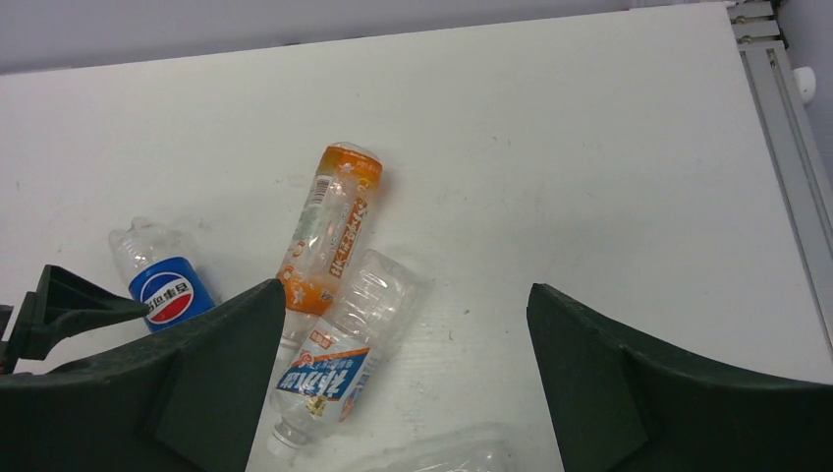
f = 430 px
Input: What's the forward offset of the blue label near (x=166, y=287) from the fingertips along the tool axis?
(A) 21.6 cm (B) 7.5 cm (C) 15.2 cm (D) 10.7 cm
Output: (C)
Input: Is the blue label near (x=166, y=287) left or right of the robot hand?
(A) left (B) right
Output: (A)
